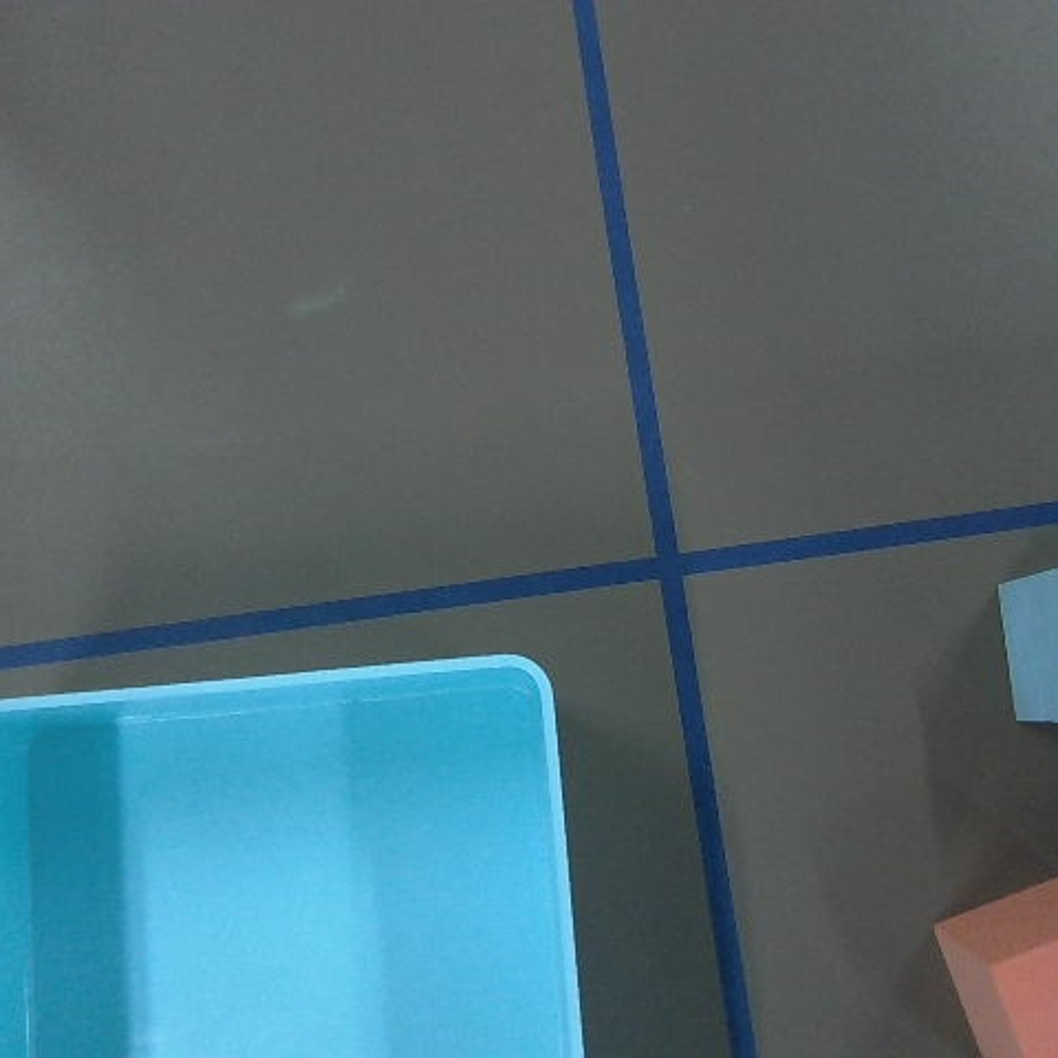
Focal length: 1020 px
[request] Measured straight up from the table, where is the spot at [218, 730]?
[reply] Measured up from the table, the spot at [218, 730] is at 0.0 cm.
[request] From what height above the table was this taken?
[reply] The camera is 45.1 cm above the table.
